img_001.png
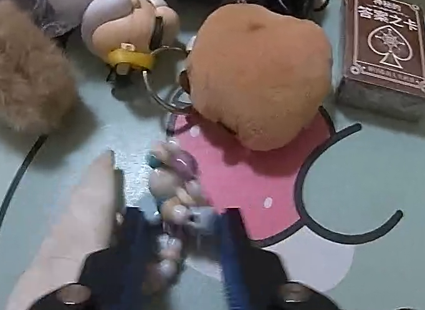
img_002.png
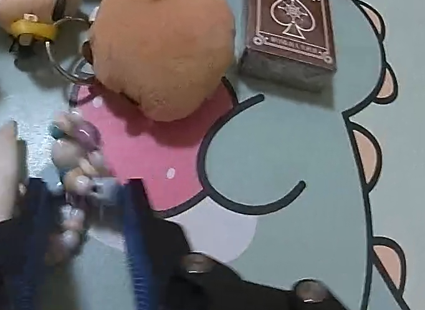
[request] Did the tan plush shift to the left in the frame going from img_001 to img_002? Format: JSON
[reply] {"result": "yes"}
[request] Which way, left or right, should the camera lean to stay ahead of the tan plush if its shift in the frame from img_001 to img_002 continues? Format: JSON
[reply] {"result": "left"}
